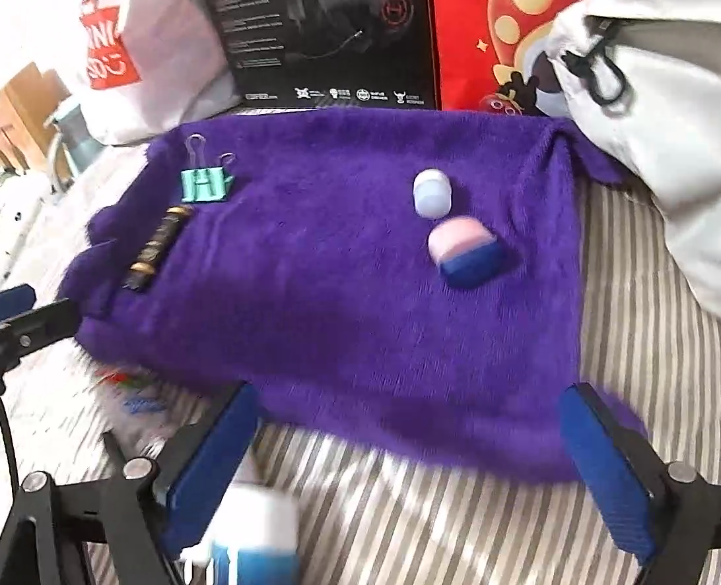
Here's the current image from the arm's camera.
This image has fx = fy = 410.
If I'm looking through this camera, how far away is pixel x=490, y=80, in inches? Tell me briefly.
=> Measured from the camera, pixel x=490, y=80 is 9.7 inches away.
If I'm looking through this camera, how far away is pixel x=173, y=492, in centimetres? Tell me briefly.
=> From where the picture was taken, pixel x=173, y=492 is about 6.8 centimetres away.
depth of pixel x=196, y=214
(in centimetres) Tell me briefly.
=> Pixel x=196, y=214 lies at roughly 29.9 centimetres from the camera.
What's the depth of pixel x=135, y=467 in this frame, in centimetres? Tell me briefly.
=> From the viewpoint of this photo, pixel x=135, y=467 is 7.2 centimetres away.
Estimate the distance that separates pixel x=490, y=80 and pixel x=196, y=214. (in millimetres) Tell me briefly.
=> Measured point to point, pixel x=490, y=80 and pixel x=196, y=214 are 243 millimetres apart.
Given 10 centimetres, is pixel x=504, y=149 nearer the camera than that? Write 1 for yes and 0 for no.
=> 0
